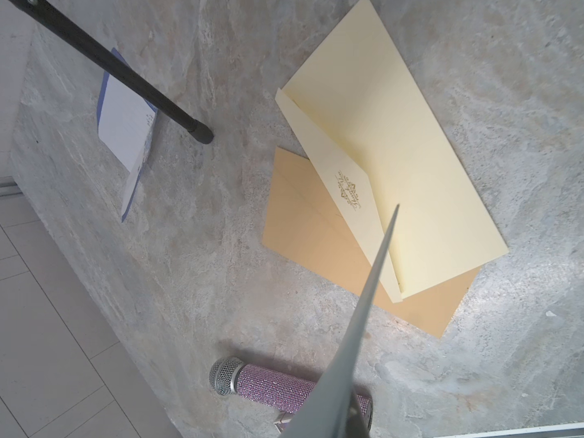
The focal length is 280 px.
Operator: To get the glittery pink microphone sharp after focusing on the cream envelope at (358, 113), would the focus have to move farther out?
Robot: yes
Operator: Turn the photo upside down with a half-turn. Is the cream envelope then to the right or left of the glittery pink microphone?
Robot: left
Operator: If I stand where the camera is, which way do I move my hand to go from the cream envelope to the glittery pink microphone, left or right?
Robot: left
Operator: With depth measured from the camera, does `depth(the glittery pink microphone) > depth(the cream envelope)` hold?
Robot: yes
